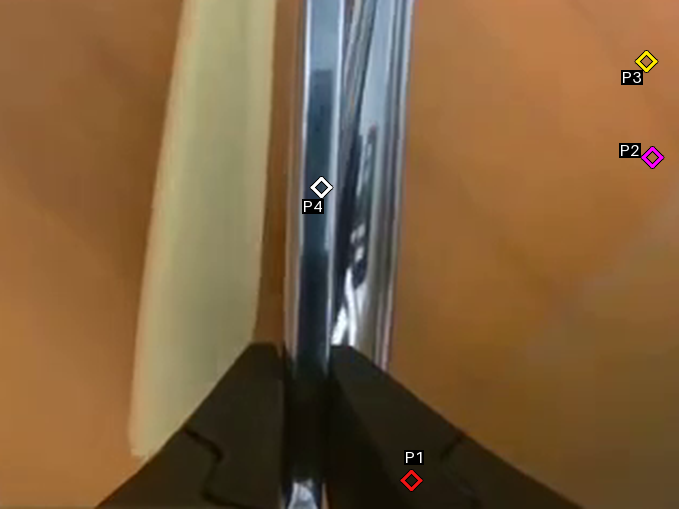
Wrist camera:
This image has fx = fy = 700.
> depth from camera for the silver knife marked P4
roughly 0.093 m
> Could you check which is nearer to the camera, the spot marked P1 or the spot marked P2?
the spot marked P1
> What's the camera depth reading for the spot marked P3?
roughly 0.142 m
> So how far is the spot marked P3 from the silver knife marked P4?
roughly 0.083 m
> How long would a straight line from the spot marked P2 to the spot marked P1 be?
roughly 0.107 m
